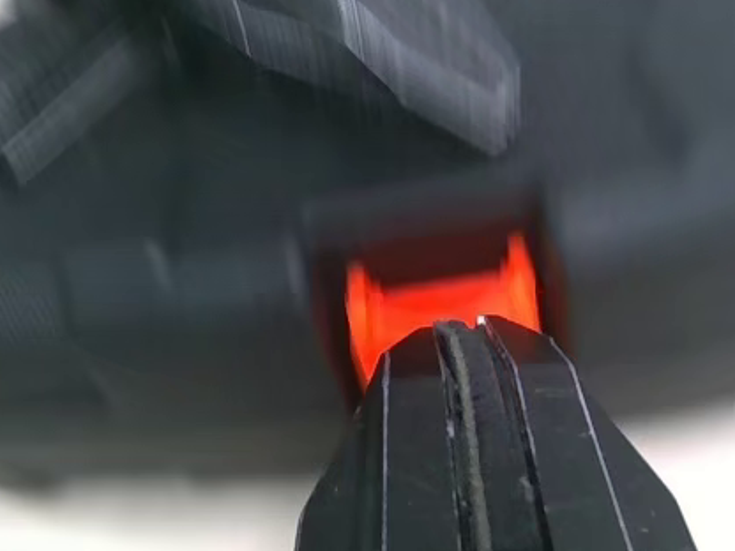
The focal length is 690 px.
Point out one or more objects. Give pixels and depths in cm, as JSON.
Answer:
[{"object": "orange latch", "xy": [414, 294], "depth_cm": 10.2}]

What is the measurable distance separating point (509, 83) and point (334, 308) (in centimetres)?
4.3

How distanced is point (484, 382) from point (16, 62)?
9.8 cm

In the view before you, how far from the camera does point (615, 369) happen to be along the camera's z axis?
0.10m

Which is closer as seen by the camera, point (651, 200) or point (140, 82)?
point (651, 200)

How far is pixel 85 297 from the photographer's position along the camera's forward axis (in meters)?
0.11

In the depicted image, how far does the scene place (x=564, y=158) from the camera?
0.326 feet

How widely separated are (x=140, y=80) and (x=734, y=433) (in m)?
0.12

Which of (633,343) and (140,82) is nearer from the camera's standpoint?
(633,343)

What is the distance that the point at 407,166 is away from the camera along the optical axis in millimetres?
102

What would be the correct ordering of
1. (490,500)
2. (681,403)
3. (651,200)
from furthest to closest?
(681,403) > (651,200) > (490,500)

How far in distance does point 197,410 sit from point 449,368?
0.178 feet

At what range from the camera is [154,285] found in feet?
0.34

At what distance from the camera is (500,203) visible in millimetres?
97

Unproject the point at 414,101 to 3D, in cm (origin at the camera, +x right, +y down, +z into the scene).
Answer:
(0.7, -2.6, 10.3)

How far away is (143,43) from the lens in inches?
4.89

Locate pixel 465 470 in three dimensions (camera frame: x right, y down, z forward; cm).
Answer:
(0.9, 1.7, 6.1)

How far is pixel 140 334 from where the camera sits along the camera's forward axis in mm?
105
